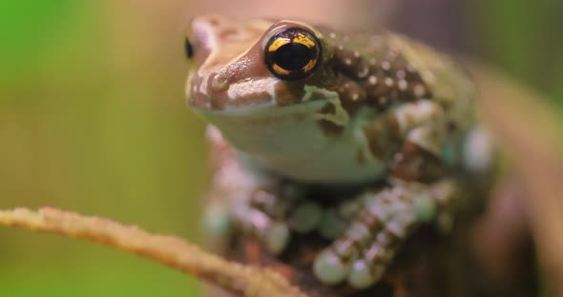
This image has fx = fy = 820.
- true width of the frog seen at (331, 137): 3.0 cm.
